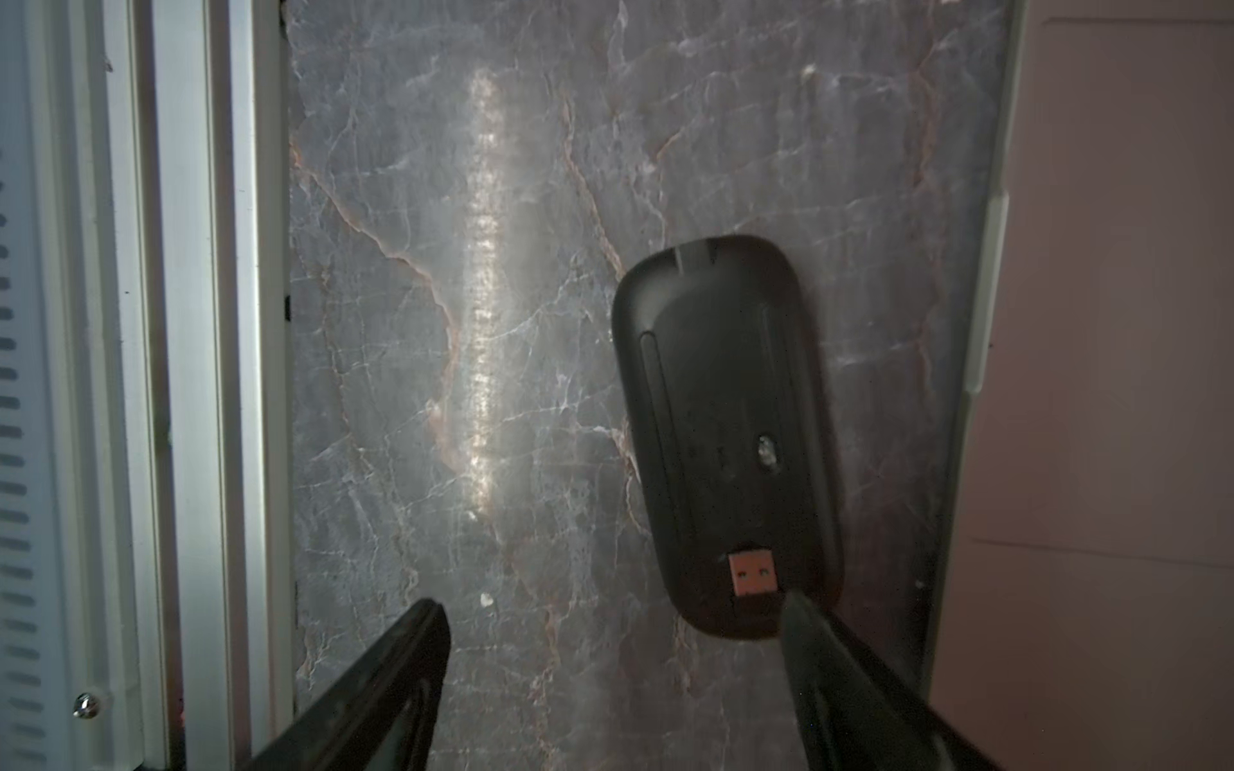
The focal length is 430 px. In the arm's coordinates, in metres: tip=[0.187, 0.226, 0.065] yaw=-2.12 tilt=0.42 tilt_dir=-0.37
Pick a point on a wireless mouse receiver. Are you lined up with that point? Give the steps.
Wireless mouse receiver: pixel (752, 572)
Going straight down, the gripper lands at: (625, 523)
Error right in the picture ≈ 0.039 m
Error up in the picture ≈ -0.004 m
Picture right, in the arm's axes = (cos(yaw), sin(yaw)) = (cos(-2.12), sin(-2.12)) = (-0.522, -0.853)
Picture up, in the arm's axes = (-sin(yaw), cos(yaw)) = (0.853, -0.522)
Move = error right × picture right + error up × picture up = 0.039 × (-0.522, -0.853) + (-0.004) × (0.853, -0.522) = (-0.024, -0.031) m
Goal = tip + move = (0.187, 0.226) + (-0.024, -0.031) = (0.163, 0.195) m
Length of the move = √((-0.024)² + (-0.031)²) = 0.039 m
Lined up (within 0.02 m)? 0.039 ≥ 0.02, so no
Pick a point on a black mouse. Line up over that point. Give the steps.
Black mouse: pixel (720, 415)
Going straight down, the gripper lands at: (625, 523)
Error right in the picture ≈ 0.028 m
Error up in the picture ≈ 0.039 m
Picture right, in the arm's axes = (cos(yaw), sin(yaw)) = (cos(-2.12), sin(-2.12)) = (-0.522, -0.853)
Picture up, in the arm's axes = (-sin(yaw), cos(yaw)) = (0.853, -0.522)
Move = error right × picture right + error up × picture up = 0.028 × (-0.522, -0.853) + 0.039 × (0.853, -0.522) = (0.019, -0.044) m
Goal = tip + move = (0.187, 0.226) + (0.019, -0.044) = (0.206, 0.182) m
Length of the move = √(0.019² + (-0.044)²) = 0.048 m
Already lined up (within 0.02 m)? 0.048 ≥ 0.02, so no
